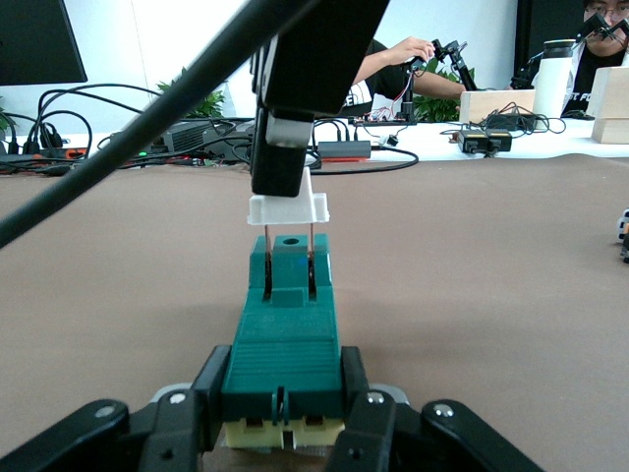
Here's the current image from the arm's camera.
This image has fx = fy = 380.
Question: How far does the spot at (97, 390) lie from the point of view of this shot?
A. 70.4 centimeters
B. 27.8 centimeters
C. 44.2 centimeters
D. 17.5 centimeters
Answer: D

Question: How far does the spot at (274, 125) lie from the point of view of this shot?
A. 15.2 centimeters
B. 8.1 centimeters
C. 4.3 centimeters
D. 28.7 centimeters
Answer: A

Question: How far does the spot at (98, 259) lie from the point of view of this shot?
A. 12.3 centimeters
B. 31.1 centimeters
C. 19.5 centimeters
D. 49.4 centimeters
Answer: B

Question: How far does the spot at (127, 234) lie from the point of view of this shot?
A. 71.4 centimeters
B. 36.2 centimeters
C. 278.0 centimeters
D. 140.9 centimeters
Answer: B

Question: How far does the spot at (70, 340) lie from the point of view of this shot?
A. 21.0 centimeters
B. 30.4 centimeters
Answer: A

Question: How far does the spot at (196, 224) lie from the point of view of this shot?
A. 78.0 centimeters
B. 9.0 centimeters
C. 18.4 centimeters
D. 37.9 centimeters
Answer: D

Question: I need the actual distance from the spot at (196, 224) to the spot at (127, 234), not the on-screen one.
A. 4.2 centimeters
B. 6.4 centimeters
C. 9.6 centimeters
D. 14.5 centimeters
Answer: B

